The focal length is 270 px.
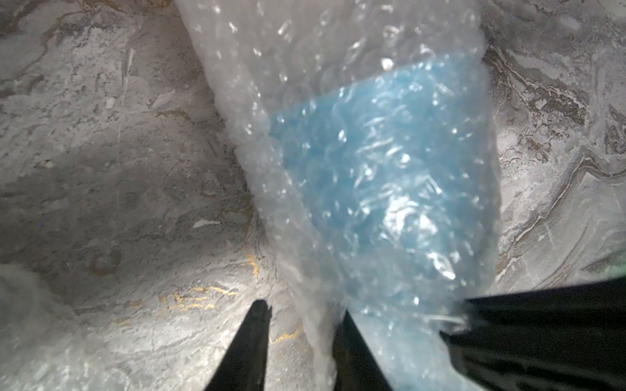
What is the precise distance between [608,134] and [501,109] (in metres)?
0.151

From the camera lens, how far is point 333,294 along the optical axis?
0.471 feet

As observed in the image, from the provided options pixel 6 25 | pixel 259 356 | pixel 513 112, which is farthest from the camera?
pixel 513 112

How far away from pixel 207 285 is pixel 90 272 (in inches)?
2.25

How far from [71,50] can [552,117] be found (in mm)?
371

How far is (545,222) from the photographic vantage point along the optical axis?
0.247 m

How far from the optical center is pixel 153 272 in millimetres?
142

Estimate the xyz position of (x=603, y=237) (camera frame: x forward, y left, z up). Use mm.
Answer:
(276, -282, -37)

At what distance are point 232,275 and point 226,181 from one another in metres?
0.051

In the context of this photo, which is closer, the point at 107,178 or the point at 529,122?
the point at 107,178

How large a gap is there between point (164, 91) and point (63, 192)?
0.226ft

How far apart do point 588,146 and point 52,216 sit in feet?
1.406

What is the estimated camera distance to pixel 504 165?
0.231 m

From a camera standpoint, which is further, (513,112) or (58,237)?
(513,112)

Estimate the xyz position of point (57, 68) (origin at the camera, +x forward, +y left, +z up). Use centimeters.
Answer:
(12.3, 13.0, 6.0)

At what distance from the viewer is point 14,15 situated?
0.381 feet

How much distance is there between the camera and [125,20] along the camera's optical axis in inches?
5.22

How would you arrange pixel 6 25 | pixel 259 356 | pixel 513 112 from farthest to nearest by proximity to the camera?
pixel 513 112 → pixel 6 25 → pixel 259 356

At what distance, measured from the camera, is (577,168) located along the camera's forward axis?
10.40 inches

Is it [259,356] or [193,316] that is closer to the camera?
[259,356]

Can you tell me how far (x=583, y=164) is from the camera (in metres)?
0.268

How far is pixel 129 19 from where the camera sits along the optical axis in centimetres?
13.3

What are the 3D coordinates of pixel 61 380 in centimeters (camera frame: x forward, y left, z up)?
(12.9, 12.1, -8.3)
